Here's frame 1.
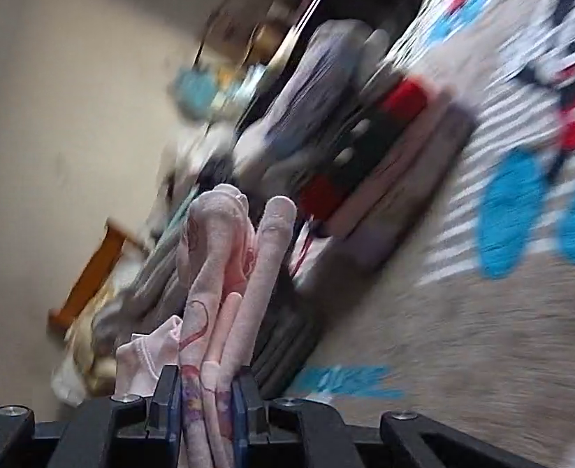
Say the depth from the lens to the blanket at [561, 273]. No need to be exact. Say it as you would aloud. Twenty-eight centimetres
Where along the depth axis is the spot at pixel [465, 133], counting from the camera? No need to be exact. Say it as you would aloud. Fifty-two centimetres
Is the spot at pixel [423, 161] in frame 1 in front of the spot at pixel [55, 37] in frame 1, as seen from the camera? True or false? True
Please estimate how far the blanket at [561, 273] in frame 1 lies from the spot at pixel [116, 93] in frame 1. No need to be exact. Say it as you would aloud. One hundred eighty-two centimetres
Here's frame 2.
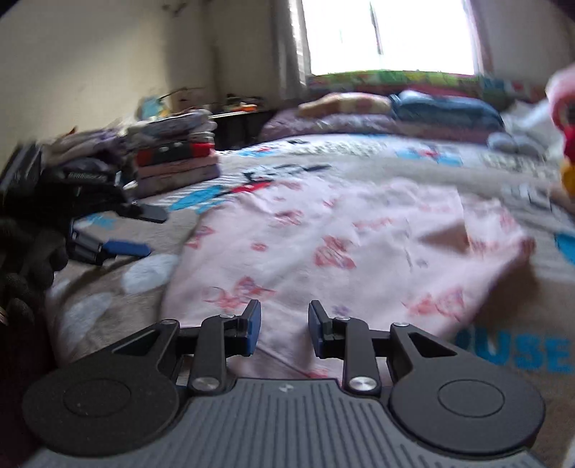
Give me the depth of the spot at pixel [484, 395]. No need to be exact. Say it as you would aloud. Four centimetres
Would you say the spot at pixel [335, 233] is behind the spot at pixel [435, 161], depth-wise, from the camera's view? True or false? False
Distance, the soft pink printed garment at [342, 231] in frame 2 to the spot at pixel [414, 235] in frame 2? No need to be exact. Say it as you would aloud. Seven centimetres
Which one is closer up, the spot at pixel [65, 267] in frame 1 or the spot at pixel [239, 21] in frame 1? The spot at pixel [65, 267] in frame 1
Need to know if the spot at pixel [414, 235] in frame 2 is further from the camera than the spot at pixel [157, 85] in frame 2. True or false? False
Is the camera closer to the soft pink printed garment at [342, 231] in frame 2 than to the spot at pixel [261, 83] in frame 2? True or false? True
